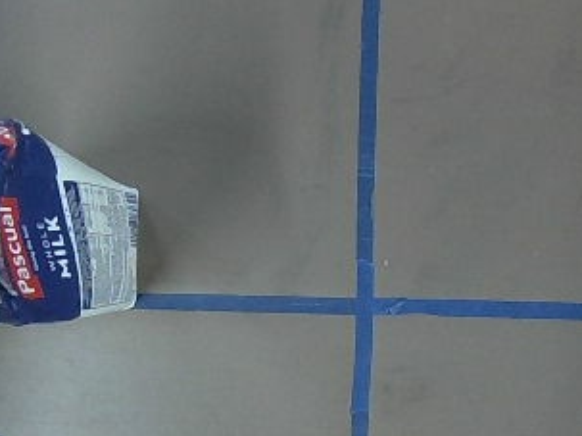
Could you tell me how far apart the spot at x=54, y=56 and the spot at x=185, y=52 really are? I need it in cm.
7.9 centimeters.
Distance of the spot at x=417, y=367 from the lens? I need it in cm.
52.4 centimeters.
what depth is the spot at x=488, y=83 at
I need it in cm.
52.7 centimeters.
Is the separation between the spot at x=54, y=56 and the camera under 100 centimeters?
Yes.
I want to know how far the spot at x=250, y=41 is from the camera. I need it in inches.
21.1 inches.
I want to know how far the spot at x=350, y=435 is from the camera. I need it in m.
0.524 meters.
